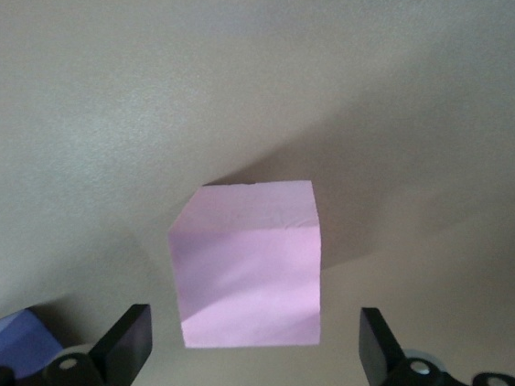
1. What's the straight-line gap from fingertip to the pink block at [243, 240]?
5 centimeters
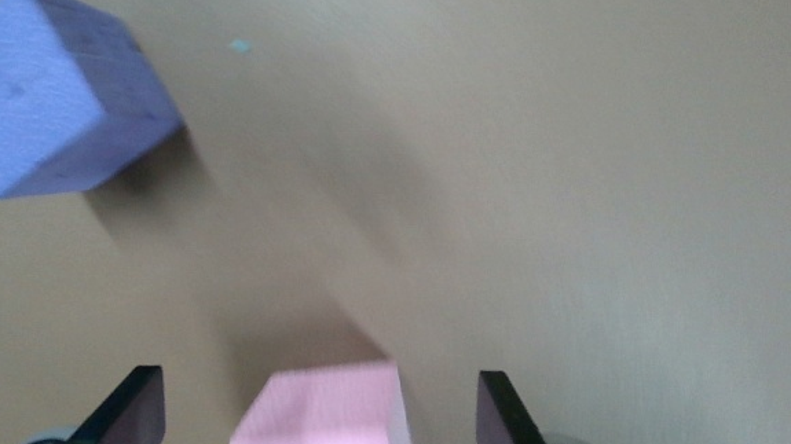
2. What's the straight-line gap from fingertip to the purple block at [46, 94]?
13 centimeters
